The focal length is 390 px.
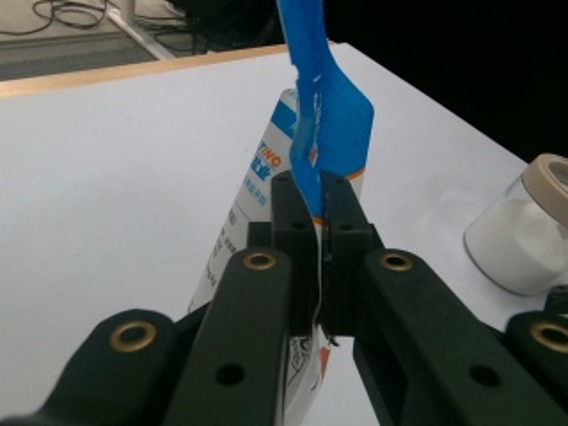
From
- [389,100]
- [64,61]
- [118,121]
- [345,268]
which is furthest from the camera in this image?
[64,61]

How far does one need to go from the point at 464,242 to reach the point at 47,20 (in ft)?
6.204

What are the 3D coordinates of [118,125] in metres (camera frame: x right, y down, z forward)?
(-0.133, -0.070, 0.307)

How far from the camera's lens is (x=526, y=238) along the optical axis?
0.296 metres

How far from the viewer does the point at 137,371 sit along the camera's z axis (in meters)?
0.053

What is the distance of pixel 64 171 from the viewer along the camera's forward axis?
258 mm

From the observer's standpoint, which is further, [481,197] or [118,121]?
[481,197]

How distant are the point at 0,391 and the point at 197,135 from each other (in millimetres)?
226

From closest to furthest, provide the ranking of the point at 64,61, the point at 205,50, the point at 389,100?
the point at 389,100 < the point at 64,61 < the point at 205,50

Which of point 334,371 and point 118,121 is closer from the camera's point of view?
point 334,371

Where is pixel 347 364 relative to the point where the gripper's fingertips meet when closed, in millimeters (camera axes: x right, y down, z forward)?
(29, 88, 117)

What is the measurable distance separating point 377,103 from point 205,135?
25.8 cm

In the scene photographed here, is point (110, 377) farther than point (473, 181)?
No

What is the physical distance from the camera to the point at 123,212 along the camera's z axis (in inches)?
9.87

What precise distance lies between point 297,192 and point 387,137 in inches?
14.31

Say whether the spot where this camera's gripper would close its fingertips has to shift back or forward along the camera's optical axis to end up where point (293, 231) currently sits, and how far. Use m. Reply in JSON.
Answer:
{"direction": "back", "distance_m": 0.025}

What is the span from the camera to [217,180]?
0.986 ft

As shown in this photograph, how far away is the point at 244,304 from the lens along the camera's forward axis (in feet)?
0.214

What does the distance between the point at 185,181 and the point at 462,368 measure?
0.849 ft

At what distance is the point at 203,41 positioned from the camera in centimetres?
195.0

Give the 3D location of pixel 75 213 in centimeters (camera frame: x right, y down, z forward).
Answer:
(-13.0, 0.1, 23.7)

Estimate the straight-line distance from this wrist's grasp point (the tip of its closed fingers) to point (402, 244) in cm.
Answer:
22.9

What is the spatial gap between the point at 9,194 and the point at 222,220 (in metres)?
0.132

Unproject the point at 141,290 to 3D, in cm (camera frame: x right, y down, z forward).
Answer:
(-8.1, 4.4, 21.8)

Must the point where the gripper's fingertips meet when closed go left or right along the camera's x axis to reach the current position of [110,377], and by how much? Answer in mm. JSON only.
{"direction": "left", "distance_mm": 33}

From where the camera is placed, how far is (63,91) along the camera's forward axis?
315mm

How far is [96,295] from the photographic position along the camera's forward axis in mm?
207
